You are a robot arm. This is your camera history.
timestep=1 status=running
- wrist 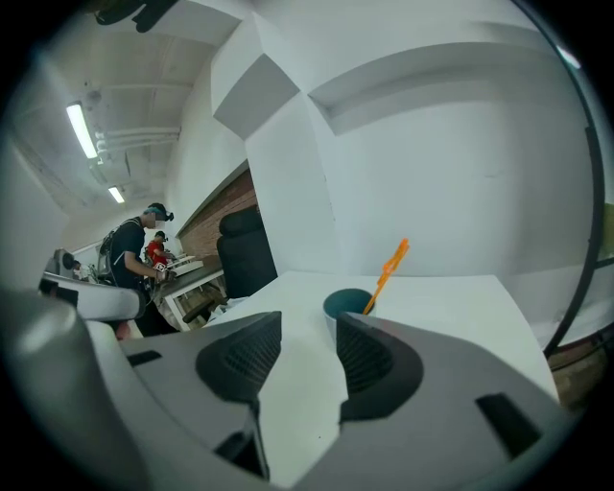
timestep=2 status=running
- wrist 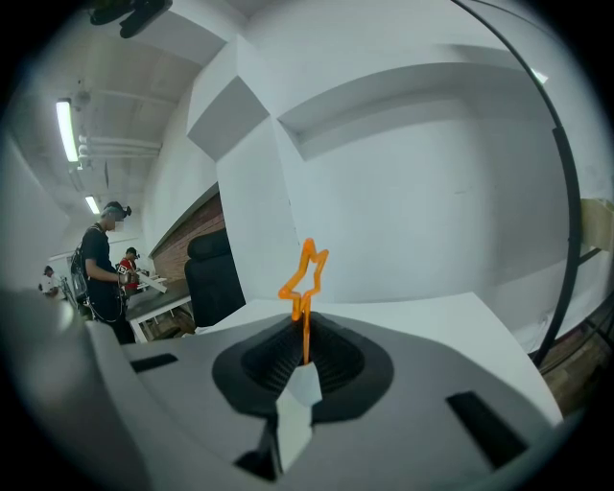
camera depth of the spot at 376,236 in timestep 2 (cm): 52.5
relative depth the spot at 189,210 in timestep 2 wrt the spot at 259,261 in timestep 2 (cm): 45.2
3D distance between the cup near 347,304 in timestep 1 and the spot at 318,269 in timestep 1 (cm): 37.1
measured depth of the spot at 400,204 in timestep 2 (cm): 46.6
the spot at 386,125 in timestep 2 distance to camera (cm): 42.5
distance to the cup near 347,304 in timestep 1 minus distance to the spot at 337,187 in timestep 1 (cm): -29.0
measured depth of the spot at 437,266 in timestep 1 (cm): 46.7
